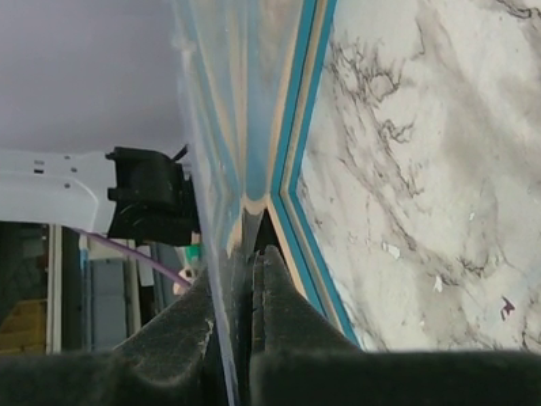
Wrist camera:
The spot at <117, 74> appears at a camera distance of 757mm.
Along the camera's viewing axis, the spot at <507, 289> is 204mm out.
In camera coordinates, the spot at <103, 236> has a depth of 517mm.
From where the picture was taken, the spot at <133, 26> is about 703mm away.
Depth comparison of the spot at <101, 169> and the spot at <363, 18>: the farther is the spot at <101, 169>.
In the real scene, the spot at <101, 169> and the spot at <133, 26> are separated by 293mm, point to point.
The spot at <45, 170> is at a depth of 471mm.
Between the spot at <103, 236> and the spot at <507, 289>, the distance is 402mm.
